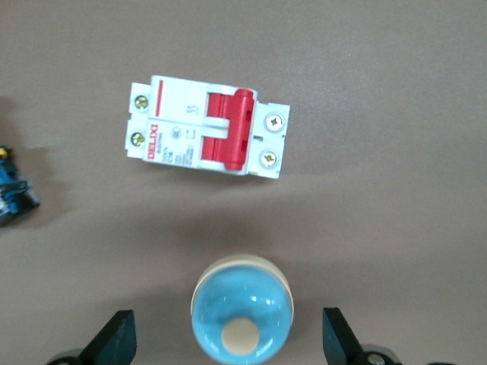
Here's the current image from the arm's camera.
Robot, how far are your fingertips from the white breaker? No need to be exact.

Approximately 10 centimeters

